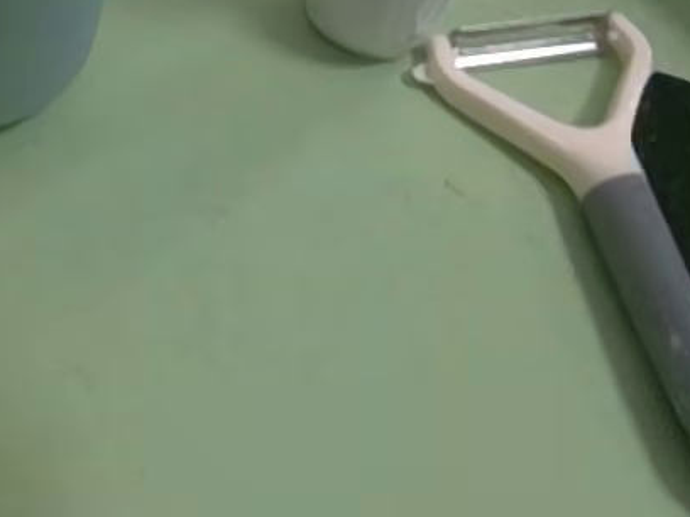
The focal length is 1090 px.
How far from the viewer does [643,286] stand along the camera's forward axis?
11.19 inches

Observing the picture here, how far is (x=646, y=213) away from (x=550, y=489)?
0.243ft

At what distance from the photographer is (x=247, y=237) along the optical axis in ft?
0.904

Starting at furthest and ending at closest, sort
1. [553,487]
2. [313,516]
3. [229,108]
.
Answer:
[229,108] > [553,487] > [313,516]

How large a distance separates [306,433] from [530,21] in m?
0.153

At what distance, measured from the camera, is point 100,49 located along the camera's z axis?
289 millimetres

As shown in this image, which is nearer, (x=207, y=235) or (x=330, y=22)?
(x=207, y=235)

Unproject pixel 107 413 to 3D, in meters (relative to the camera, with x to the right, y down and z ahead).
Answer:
(-0.054, 0.035, 0.244)

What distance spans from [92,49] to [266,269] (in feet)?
0.257

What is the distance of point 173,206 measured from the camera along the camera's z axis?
0.273 metres

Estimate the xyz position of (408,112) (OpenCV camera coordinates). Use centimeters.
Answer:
(1.6, -4.1, 30.9)

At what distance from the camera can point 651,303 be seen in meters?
0.281

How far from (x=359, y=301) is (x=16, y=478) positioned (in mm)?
93

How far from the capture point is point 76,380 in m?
0.245

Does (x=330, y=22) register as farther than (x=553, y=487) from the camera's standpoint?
Yes

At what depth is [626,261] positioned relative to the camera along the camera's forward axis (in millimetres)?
288

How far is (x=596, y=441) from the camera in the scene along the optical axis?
0.277 metres

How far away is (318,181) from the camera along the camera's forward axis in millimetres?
290

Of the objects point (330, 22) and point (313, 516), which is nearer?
point (313, 516)

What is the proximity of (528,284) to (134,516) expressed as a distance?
117mm

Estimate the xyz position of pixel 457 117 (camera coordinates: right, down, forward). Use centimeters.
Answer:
(3.0, -4.0, 31.2)

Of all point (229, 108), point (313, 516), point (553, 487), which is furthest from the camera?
point (229, 108)

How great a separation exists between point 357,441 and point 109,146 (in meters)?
0.096
